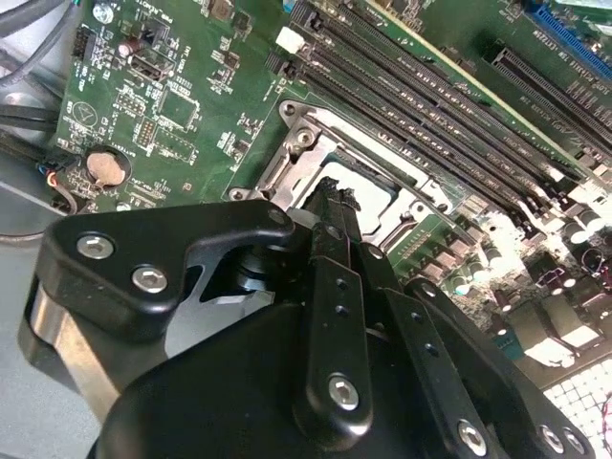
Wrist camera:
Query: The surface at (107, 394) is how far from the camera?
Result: around 2.4 inches
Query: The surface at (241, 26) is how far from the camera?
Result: around 6.2 inches
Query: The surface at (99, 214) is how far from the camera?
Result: around 3.1 inches
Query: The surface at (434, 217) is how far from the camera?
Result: around 8.0 inches
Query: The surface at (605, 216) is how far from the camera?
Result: around 7.7 inches
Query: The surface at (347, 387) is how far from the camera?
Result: around 2.5 inches
